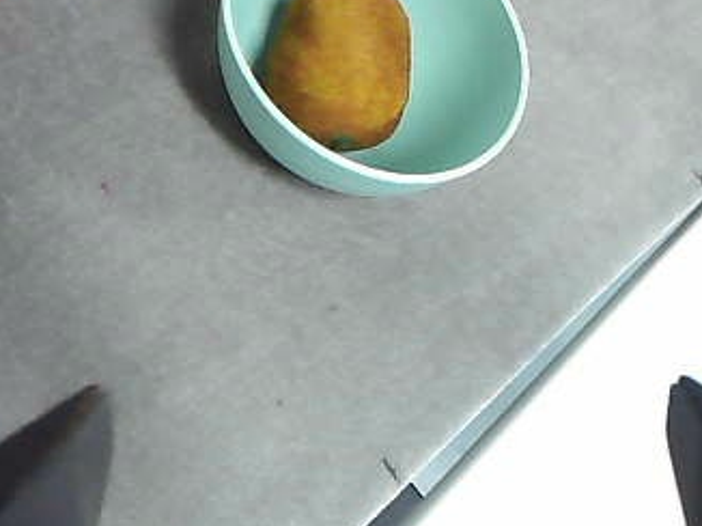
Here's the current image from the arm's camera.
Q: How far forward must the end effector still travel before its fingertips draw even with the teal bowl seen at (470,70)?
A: approx. 275mm
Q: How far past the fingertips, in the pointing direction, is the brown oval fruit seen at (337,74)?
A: approx. 232mm
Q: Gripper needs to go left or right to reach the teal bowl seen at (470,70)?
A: right
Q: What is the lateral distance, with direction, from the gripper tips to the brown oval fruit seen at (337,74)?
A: left 21mm
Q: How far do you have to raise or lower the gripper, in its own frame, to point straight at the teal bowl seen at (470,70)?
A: down 27mm
